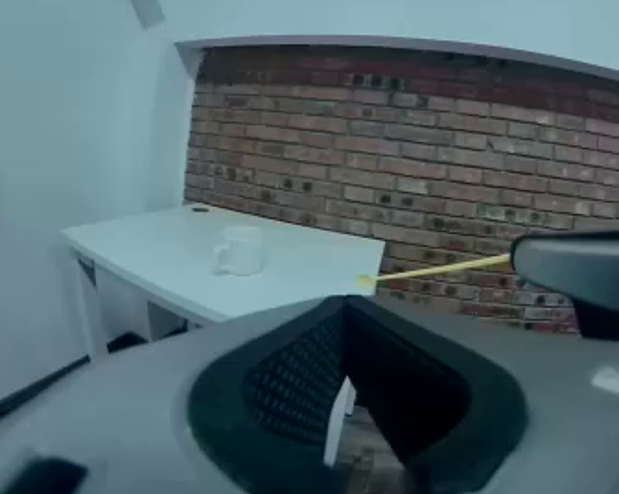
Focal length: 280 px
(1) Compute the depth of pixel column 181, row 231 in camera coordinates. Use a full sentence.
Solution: Along the camera's viewing axis, pixel column 181, row 231 is 795mm out.
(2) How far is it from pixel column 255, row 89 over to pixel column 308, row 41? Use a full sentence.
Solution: The distance separating pixel column 255, row 89 and pixel column 308, row 41 is roughly 292mm.
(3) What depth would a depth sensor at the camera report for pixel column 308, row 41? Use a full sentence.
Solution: Pixel column 308, row 41 lies at roughly 736mm from the camera.
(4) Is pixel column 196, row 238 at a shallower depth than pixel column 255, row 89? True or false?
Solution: true
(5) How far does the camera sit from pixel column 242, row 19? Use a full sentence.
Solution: Pixel column 242, row 19 lies at roughly 726mm from the camera.
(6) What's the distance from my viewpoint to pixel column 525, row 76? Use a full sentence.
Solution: Pixel column 525, row 76 has a depth from the camera of 625mm.
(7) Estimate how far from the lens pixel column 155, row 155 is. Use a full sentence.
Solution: Pixel column 155, row 155 has a depth from the camera of 970mm.
